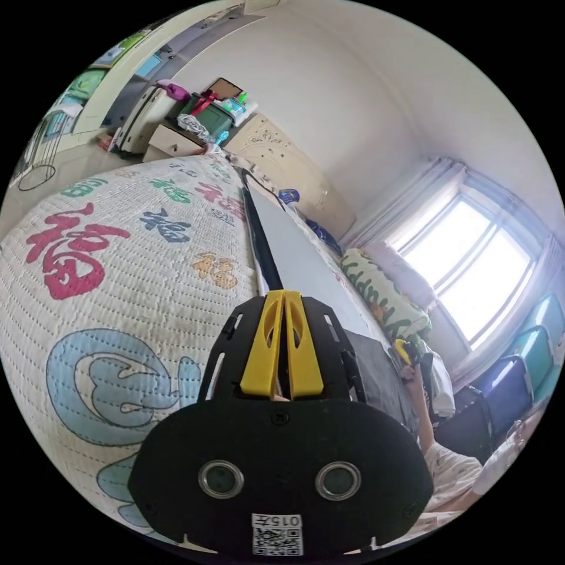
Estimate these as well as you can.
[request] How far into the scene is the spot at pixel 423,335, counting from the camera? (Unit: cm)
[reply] 169.6 centimeters
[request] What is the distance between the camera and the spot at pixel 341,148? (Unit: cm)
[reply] 266.3 centimeters
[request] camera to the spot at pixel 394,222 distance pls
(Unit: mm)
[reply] 2937 millimeters
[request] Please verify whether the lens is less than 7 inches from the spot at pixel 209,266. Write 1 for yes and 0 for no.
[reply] 0
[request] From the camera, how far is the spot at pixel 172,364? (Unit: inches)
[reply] 7.2 inches
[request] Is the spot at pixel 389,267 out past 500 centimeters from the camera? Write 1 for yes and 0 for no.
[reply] 0
